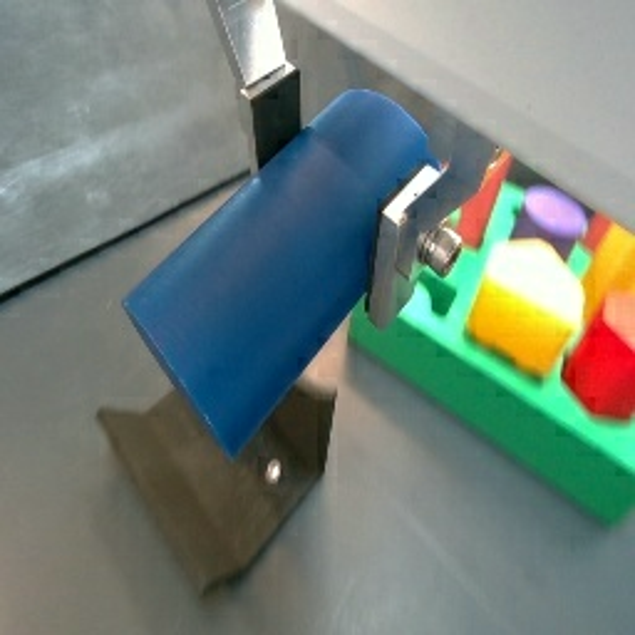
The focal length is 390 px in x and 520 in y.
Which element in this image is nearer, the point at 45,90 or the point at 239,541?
the point at 239,541

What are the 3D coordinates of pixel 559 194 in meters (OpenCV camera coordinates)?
(0.220, -0.081, 0.339)

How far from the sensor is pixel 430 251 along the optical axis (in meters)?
0.114

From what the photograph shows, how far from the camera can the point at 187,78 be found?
18.35 inches

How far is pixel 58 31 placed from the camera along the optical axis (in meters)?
0.394

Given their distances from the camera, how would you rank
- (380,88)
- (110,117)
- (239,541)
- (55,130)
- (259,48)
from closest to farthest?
1. (259,48)
2. (239,541)
3. (55,130)
4. (110,117)
5. (380,88)

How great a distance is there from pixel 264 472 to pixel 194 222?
0.253 metres

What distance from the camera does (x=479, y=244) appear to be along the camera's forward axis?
366 mm

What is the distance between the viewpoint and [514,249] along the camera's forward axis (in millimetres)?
287

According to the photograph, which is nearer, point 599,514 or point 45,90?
point 599,514

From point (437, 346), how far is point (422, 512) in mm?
94

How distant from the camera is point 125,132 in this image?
0.419 meters

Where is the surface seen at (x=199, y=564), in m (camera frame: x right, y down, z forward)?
(-0.062, 0.104, 0.215)

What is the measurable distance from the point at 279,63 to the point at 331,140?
1.14 inches

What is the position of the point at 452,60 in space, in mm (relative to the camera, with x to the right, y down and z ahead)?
(25, -34, 68)

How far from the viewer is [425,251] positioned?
4.54 inches

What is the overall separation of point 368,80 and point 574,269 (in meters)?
0.394

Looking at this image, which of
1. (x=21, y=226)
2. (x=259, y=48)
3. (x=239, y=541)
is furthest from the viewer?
(x=21, y=226)

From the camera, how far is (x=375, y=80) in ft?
2.011

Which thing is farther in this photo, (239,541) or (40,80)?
(40,80)

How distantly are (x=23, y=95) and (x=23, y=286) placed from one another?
14.0 cm

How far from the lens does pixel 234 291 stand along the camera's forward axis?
10.8 centimetres

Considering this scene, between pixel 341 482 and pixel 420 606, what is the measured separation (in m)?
0.078
